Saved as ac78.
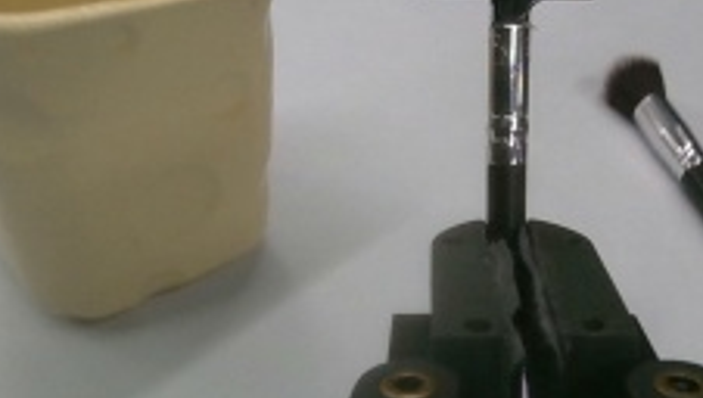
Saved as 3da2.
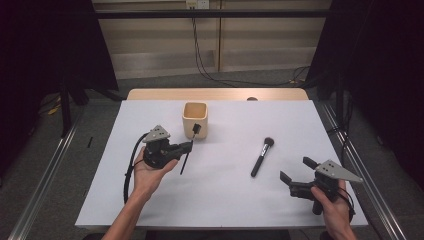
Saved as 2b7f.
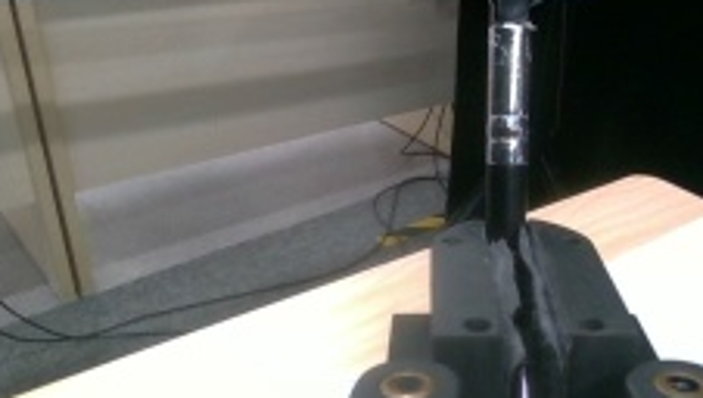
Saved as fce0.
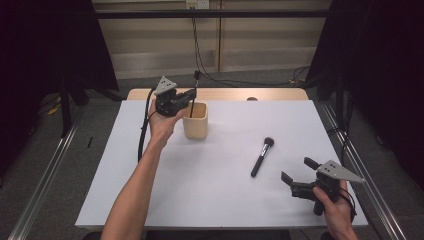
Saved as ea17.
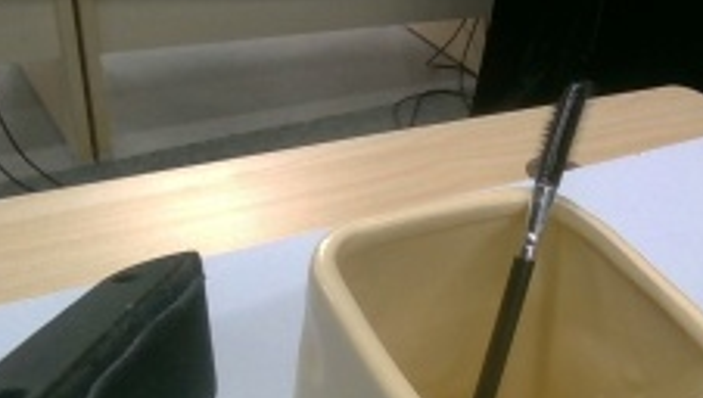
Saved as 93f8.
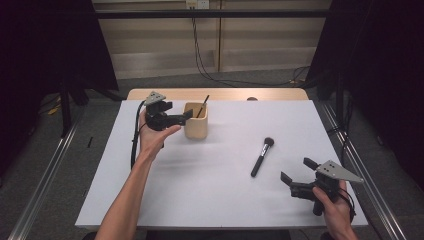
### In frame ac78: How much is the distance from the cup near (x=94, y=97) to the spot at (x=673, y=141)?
263 millimetres

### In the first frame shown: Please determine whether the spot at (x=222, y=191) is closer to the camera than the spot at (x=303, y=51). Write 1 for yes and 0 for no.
1

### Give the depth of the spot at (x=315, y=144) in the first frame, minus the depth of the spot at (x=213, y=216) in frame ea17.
-53 millimetres

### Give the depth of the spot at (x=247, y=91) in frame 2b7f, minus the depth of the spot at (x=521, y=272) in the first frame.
1447 millimetres

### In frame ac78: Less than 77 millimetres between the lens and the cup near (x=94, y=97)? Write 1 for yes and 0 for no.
0

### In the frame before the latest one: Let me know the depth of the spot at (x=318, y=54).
1754 millimetres

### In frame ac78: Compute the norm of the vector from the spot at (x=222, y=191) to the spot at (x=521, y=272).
146 millimetres

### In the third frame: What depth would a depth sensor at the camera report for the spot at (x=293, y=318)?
412 millimetres

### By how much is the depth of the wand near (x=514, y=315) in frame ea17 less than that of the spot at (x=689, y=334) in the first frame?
69 millimetres

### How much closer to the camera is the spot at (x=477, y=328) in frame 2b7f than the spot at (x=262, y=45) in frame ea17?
1541 millimetres

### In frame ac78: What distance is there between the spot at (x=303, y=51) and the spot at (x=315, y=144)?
76 millimetres

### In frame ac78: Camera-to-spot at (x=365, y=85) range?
348 millimetres

